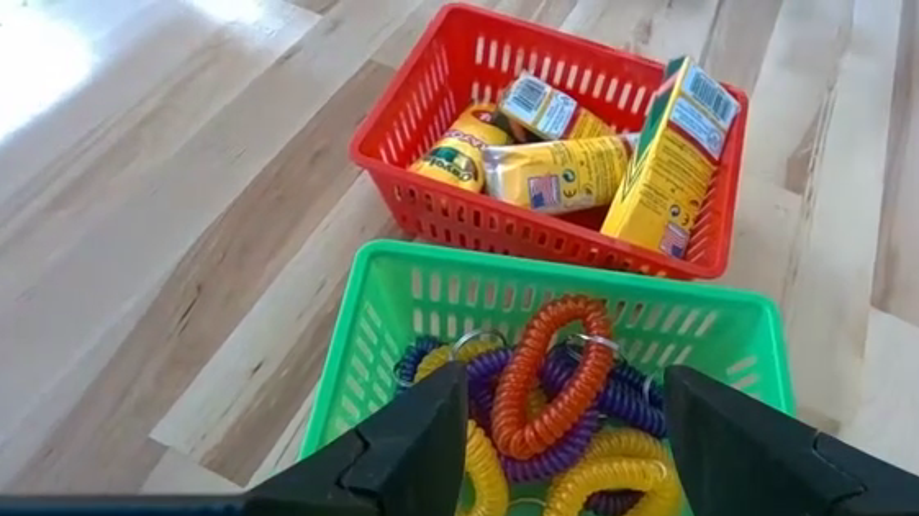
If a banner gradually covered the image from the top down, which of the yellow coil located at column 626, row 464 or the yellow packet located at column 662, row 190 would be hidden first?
the yellow packet
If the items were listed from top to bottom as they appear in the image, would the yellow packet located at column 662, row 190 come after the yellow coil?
no
